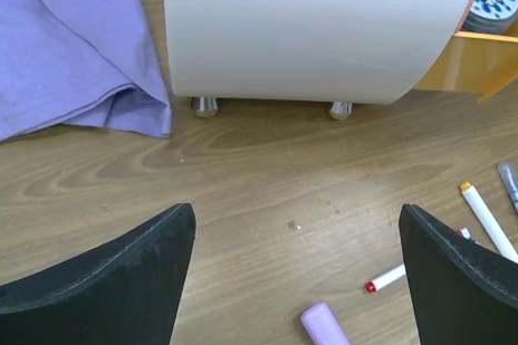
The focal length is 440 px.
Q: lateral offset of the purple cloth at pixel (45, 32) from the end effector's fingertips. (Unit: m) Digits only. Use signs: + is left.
0.207
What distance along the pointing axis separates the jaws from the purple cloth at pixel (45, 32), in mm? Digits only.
217
